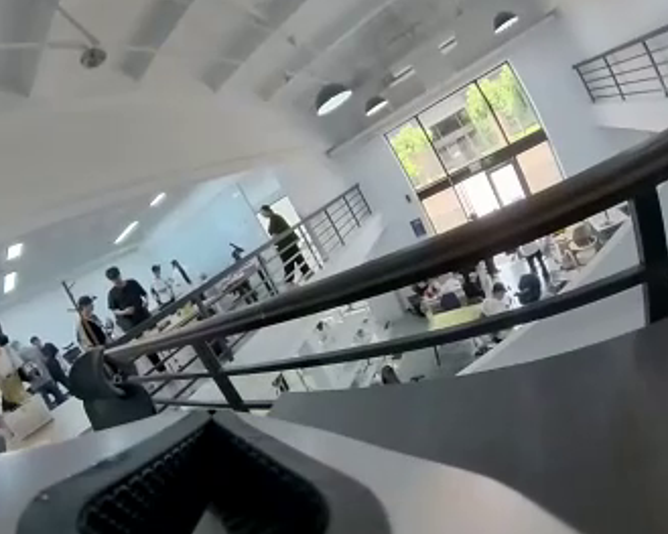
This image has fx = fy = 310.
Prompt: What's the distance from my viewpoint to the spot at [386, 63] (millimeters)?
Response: Around 5292 mm.

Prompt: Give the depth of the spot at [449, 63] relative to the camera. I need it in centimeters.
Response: About 533.6 cm from the camera.

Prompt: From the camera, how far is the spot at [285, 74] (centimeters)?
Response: 435.6 cm.

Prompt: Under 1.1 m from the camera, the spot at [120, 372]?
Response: Yep

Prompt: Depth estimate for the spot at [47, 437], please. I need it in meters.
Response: It's 1.169 m away.

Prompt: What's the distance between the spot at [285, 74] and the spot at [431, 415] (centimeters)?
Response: That's roughly 504.0 cm.

